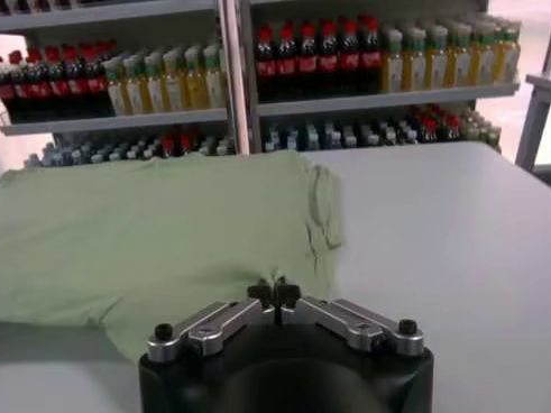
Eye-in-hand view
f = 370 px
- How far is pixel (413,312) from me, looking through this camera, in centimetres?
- 31.9 centimetres.
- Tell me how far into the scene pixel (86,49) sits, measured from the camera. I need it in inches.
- 52.4 inches.
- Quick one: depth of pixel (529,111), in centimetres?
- 114.4 centimetres.
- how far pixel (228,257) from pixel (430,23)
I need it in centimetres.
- 136.2 centimetres.
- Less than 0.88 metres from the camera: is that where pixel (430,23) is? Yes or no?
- No.
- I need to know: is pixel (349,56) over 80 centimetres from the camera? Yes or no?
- Yes.
